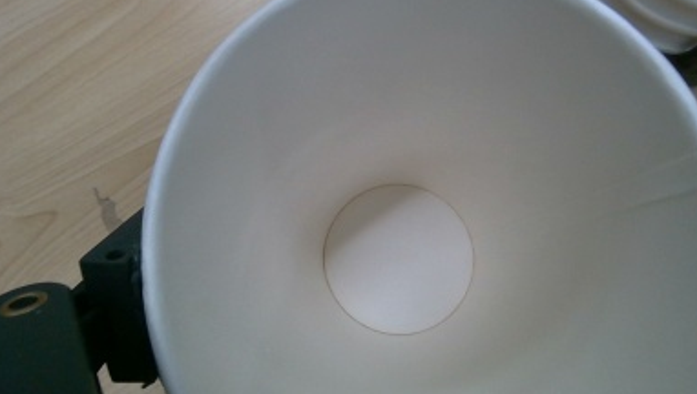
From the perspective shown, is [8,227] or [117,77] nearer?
[8,227]

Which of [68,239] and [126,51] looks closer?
[68,239]

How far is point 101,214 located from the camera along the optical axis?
17.9 centimetres

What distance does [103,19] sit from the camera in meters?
0.209

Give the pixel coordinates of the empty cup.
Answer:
[440, 197]

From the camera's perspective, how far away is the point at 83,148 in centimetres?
18.8

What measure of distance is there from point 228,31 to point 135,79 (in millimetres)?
53

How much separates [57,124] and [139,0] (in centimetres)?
8.0

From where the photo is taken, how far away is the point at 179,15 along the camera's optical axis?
8.26 inches

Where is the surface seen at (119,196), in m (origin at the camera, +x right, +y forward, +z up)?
(-0.105, 0.181, 0.000)

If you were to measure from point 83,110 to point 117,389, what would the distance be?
5.13 inches

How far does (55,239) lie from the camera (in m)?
0.176

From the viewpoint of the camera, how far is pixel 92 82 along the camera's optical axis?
0.198 metres

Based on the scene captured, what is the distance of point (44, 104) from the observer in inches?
7.67

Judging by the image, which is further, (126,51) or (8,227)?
(126,51)

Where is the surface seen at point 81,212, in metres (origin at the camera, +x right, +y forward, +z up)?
(-0.121, 0.179, -0.007)

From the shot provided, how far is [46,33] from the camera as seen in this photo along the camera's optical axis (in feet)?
0.677

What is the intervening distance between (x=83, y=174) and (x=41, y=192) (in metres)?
0.020
